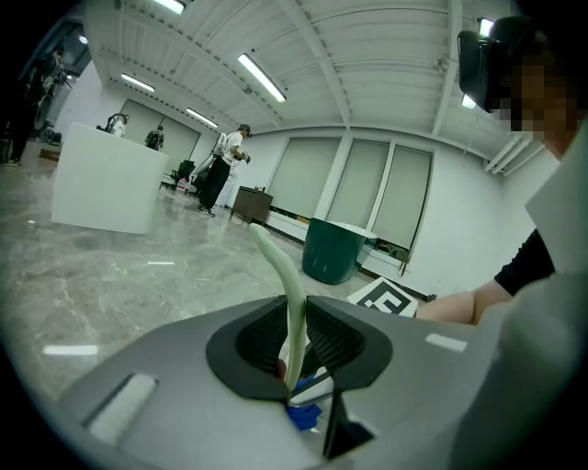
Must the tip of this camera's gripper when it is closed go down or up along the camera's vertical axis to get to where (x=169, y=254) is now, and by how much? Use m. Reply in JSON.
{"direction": "down", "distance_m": 0.088}

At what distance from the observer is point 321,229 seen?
1.105m

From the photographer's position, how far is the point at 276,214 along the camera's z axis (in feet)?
10.178

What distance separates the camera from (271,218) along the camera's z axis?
3.154 m

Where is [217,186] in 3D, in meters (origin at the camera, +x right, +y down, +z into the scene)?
(-1.319, -0.736, 2.083)

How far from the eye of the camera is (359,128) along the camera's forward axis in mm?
2369

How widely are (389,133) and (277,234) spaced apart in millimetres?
3067

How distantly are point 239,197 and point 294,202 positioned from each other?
1266 millimetres

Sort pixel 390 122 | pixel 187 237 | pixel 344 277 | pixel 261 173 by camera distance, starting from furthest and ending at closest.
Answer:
pixel 261 173 > pixel 390 122 > pixel 344 277 > pixel 187 237

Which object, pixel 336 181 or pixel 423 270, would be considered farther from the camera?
pixel 336 181

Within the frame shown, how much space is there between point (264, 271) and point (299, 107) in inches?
132.84

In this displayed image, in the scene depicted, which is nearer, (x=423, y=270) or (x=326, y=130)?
(x=423, y=270)

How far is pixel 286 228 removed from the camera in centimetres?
292.4

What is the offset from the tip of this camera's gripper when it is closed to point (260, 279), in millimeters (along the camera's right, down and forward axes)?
(-235, 260, 731)

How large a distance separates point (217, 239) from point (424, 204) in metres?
3.007

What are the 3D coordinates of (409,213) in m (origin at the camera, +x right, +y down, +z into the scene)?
(1.899, -0.288, 1.935)

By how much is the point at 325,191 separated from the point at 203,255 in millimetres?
2318

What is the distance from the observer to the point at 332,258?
3.574 feet

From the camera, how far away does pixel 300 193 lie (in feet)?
9.815

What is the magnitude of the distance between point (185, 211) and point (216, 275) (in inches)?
62.13

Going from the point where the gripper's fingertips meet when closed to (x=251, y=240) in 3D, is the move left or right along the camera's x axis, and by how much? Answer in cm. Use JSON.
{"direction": "left", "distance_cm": 53.8}

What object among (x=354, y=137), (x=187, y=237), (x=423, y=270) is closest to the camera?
(x=187, y=237)

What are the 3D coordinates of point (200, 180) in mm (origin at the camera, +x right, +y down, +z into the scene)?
(-3011, -1593, 3736)

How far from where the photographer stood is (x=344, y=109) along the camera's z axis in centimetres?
200.2

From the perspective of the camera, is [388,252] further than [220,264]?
Yes

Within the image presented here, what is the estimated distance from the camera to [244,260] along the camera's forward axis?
1.033 meters

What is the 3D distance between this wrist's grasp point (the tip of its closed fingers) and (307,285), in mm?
961
